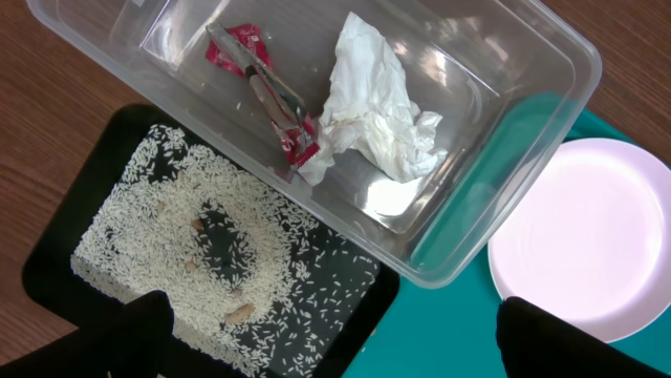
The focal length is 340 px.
1. how far forward along the approach axis is the red printed snack wrapper near x=245, y=33 relative to the finger tips
[A] 699 millimeters
[B] 240 millimeters
[C] 343 millimeters
[D] 489 millimeters
B
2. how far forward along the approach axis is the black tray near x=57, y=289 relative to the finger tips
[A] 157 millimeters
[B] 321 millimeters
[C] 224 millimeters
A
3. Is the red printed snack wrapper near x=245, y=33 sitting left or right of the fingertips?
[A] right
[B] left
B
4. Vertically, in the gripper's view, how far is the red printed snack wrapper near x=245, y=33 from the jaws' center line?
[A] up by 65 millimeters
[B] down by 65 millimeters
A
5. Work out how far left or right the black tray is from the claw.
[A] left by 246 millimeters
[B] right by 246 millimeters
A
